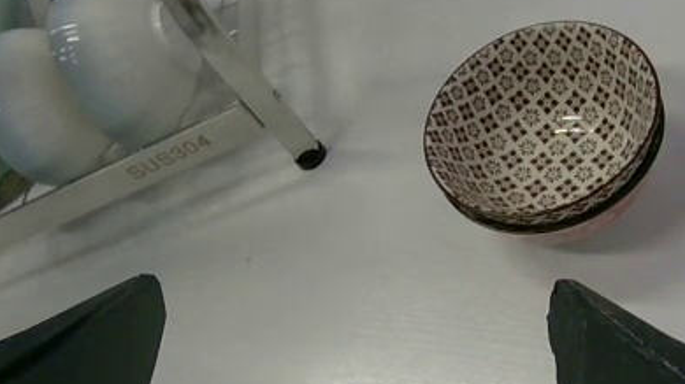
Set the gripper width for the patterned bowl located at column 543, row 123: how wide is it? Answer: About 11.7 centimeters.
The patterned bowl located at column 543, row 123 or the white bowl located at column 28, row 114, farther from camera? Answer: The white bowl.
